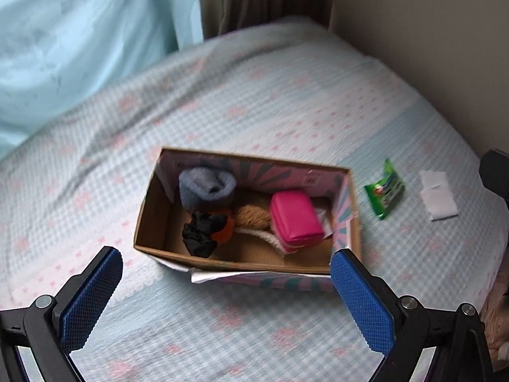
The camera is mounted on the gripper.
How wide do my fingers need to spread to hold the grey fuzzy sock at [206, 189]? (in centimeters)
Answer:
Approximately 8.9 cm.
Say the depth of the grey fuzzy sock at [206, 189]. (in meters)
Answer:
About 0.373 m from the camera.
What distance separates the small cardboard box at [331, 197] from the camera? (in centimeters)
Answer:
Around 44.1 cm.
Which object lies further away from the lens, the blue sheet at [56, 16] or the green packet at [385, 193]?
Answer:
I'd go with the blue sheet.
